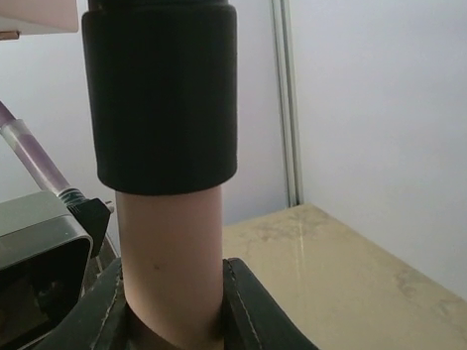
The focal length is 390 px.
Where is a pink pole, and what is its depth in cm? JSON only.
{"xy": [169, 255], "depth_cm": 7.3}
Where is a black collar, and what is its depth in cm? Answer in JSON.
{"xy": [159, 56], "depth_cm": 6.3}
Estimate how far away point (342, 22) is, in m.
0.652
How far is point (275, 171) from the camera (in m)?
0.904
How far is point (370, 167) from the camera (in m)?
0.668
